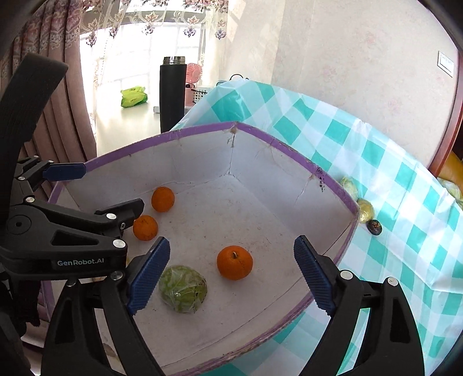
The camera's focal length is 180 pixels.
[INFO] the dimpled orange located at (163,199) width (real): 3.7 centimeters
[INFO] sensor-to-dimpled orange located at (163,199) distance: 26.4 centimeters
